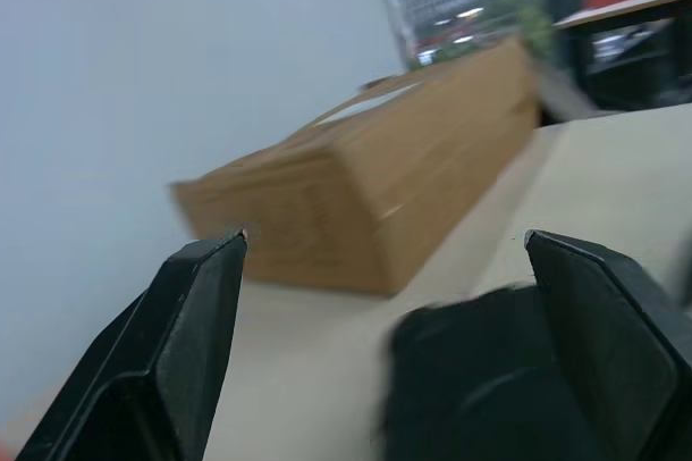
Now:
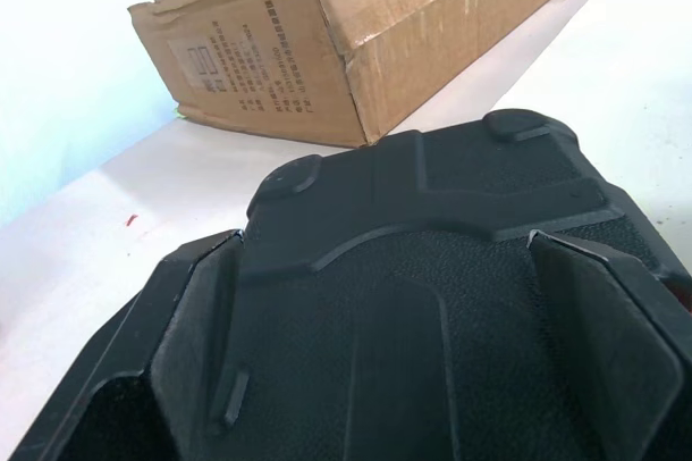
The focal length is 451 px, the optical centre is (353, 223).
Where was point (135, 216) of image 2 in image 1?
hidden
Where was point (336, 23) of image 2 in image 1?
[363, 202]
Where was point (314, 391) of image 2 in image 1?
out of view
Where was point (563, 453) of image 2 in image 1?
on the gripper
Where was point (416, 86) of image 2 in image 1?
[425, 242]
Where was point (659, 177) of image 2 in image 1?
hidden
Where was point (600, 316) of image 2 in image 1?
on the gripper
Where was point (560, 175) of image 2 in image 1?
hidden
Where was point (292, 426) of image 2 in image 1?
out of view
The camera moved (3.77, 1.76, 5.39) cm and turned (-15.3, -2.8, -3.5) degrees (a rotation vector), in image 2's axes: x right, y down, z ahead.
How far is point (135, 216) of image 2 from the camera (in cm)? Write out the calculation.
Match in image 1: hidden, so can't triangulate
Estimated depth: about 31.6 cm
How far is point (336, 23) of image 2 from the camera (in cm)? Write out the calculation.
Match in image 1: (363, 202)
Lens distortion: small
Without the rotation = (363, 202) rotated by (15.3, 2.8, 3.5) degrees = (391, 78)
Shift in x = 391 - 336 = 55 px
Pixels from centre = 391 - 353 = 38 px
Depth = (focal length * move right - pixels from centre * move ahead) / shift = (451 * 3.77 - 38 * 5.39) / 55 = (1700.27 - 204.82) / 55 = 1495.45 / 55 = 27.2 cm
